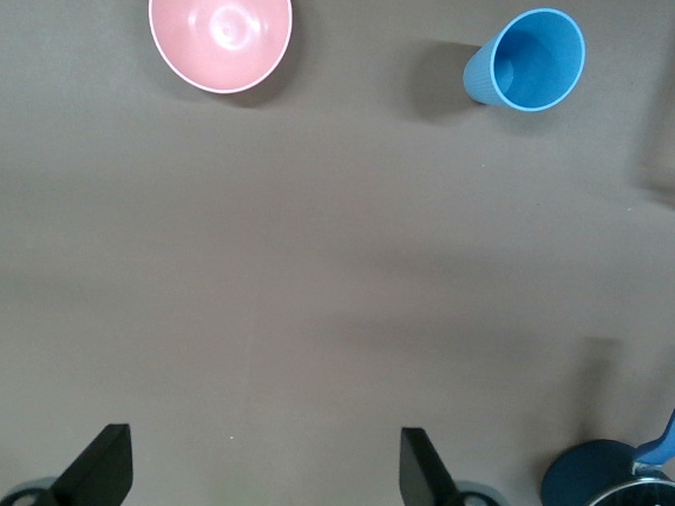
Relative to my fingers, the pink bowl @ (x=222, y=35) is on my left.
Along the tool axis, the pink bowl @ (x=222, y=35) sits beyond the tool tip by 13 inches.
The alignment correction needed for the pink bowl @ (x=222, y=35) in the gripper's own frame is 3 inches left and 10 inches up.
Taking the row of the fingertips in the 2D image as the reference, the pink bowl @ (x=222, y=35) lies above it.
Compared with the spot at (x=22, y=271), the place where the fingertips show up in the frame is lower.
